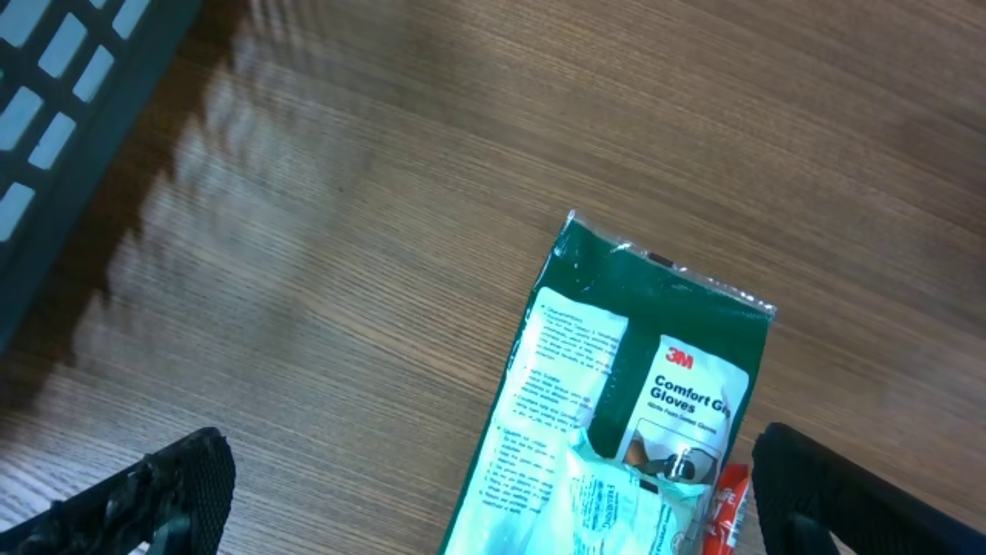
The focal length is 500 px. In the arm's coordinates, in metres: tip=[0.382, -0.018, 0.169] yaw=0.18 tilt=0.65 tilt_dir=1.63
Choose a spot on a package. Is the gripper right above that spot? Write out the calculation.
Package: at (635, 361)
Going straight down, the gripper lands at: (462, 404)
Offset right in the picture: about 0.092 m
Offset up in the picture: about 0.023 m
Picture right, in the arm's axes = (cos(yaw), sin(yaw)) = (cos(0.18), sin(0.18)) = (0.984, 0.179)
Picture up, in the arm's axes = (-sin(yaw), cos(yaw)) = (-0.179, 0.984)
Move = offset right * picture right + offset up * picture up = 0.092 * (0.984, 0.179) + 0.023 * (-0.179, 0.984) = (0.086, 0.039) m
New position = tip + move = (0.382, -0.018) + (0.086, 0.039) = (0.468, 0.021) m
Length of the move = sqrt(0.086^2 + 0.039^2) = 0.094 m
Lined up (within 0.02 m)? 0.094 >= 0.02, so no
